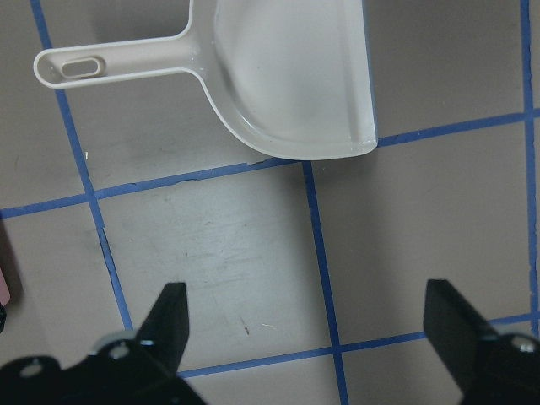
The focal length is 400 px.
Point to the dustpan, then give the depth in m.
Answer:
[287,76], 0.400 m

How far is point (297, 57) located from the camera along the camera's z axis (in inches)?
15.59

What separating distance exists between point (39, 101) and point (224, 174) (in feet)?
0.667

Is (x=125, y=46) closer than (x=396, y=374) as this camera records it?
Yes

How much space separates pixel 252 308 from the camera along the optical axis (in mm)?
458

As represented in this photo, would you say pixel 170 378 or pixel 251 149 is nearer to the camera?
pixel 170 378

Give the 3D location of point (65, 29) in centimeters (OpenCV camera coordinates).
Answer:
(-21.1, -17.1, 39.1)

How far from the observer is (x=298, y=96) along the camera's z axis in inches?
15.92

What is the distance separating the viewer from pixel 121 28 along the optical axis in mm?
391

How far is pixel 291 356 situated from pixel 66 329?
0.877ft

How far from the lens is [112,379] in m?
0.092

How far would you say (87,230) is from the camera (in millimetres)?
437

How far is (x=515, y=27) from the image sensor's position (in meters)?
0.392

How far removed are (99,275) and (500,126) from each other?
0.467m

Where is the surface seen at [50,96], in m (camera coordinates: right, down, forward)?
(-0.233, -0.107, 0.405)

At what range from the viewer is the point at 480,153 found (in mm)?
419

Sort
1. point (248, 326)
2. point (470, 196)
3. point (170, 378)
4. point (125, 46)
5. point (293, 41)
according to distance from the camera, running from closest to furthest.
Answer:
point (170, 378)
point (125, 46)
point (293, 41)
point (470, 196)
point (248, 326)
